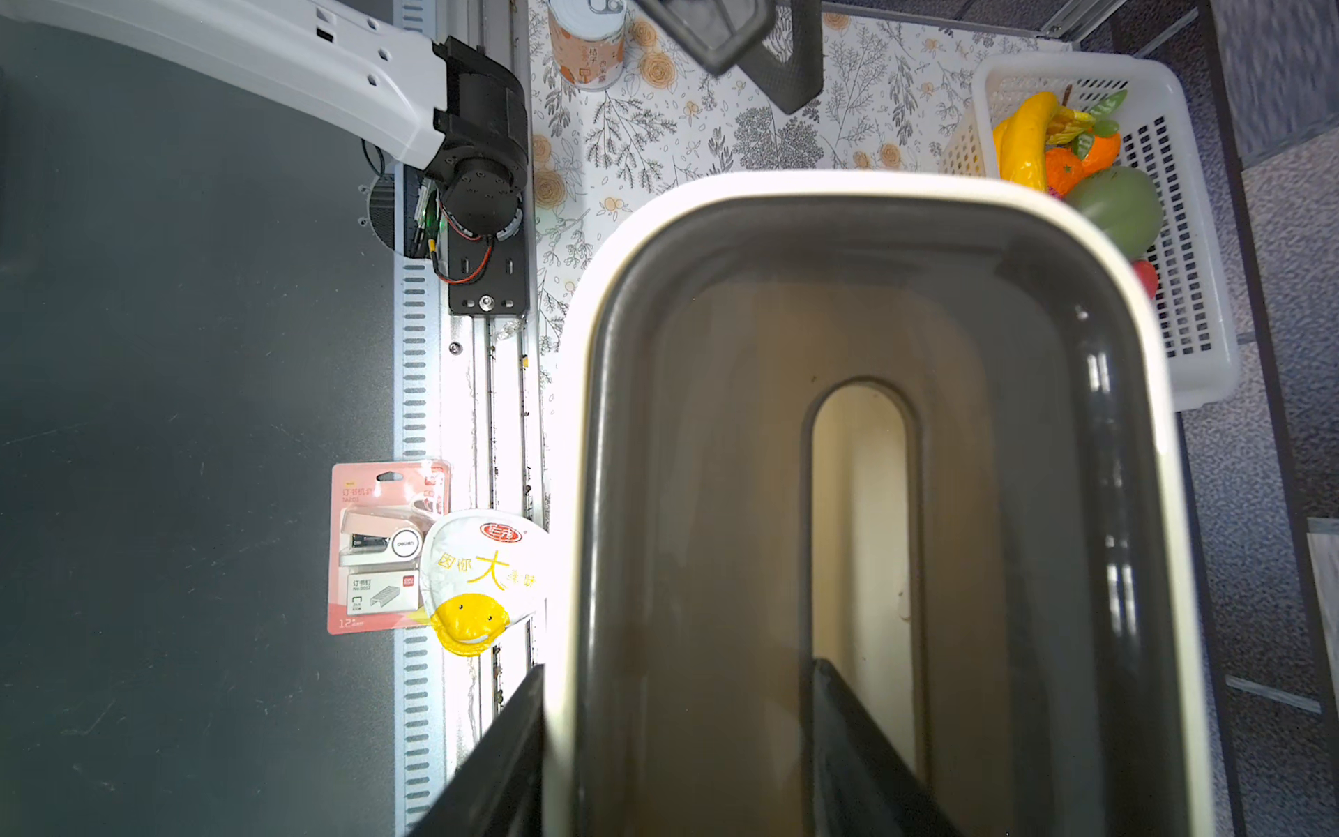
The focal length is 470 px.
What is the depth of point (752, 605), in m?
0.089
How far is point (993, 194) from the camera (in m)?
0.078
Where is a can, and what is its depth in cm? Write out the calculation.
Location: (579, 44)
Opposite edges: (552, 45), (623, 45)
Apparent span = 623 - 552 = 71 px
Real span ≈ 6.9 cm
Distance = focal length × real span / apparent span = 470 × 6.9 / 71 = 45.7 cm
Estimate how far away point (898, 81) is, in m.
0.578
